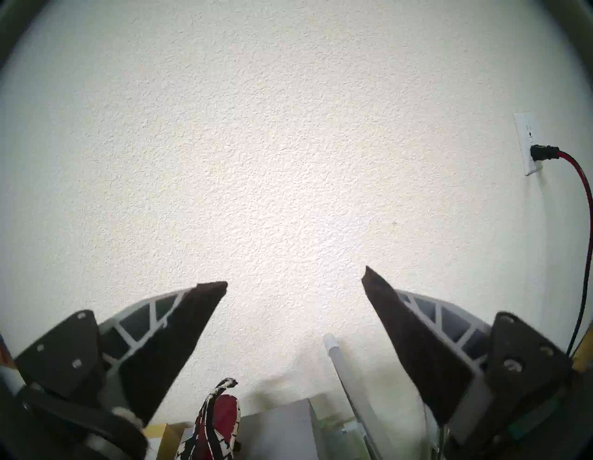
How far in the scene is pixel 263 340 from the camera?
0.30 meters

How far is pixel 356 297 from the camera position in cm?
31.2

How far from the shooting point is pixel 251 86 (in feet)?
0.86

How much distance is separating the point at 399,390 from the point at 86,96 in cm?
65.3

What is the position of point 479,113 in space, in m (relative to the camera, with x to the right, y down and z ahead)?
(0.295, -0.178, 0.302)

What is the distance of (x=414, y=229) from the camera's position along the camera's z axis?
0.31m

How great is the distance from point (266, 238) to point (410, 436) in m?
0.52

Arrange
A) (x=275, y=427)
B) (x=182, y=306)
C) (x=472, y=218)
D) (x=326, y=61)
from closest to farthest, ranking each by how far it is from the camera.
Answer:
(x=182, y=306) < (x=275, y=427) < (x=326, y=61) < (x=472, y=218)

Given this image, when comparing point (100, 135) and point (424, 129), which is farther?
point (424, 129)

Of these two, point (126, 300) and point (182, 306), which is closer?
point (182, 306)

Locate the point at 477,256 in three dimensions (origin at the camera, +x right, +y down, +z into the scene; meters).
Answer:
(0.300, 0.050, 0.331)

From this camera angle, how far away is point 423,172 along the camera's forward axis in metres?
0.30

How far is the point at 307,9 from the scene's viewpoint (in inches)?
10.03

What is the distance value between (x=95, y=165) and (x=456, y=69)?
1.745ft

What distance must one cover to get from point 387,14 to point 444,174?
248mm

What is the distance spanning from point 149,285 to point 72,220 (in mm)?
139

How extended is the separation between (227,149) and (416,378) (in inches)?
10.83

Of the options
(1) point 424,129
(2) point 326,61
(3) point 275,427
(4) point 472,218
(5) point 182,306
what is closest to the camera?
(5) point 182,306

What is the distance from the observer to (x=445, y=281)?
32.8 centimetres

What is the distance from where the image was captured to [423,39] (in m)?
0.28

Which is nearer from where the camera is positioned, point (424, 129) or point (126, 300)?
point (126, 300)

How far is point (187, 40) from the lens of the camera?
0.24 metres

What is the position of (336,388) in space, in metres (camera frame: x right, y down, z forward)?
(0.068, 0.255, 0.327)
